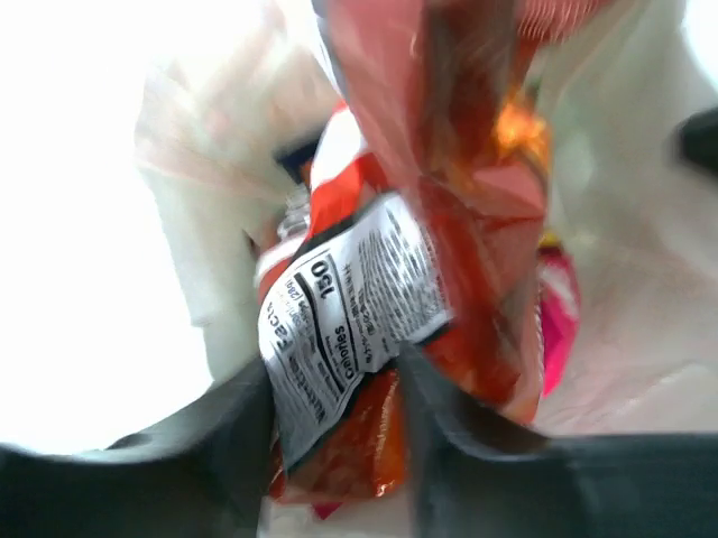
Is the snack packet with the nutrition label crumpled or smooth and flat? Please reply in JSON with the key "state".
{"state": "crumpled"}
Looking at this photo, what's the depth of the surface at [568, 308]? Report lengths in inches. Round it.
Roughly 7 inches.
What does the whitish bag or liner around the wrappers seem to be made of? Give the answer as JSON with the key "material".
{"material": "plastic"}
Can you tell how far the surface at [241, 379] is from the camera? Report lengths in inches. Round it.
Roughly 4 inches.
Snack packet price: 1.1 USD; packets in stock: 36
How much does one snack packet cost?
One snack packet costs 1.1 USD.
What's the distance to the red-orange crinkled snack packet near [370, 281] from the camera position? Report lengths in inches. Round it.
Roughly 5 inches.
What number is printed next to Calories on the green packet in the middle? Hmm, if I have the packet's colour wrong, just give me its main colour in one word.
Red
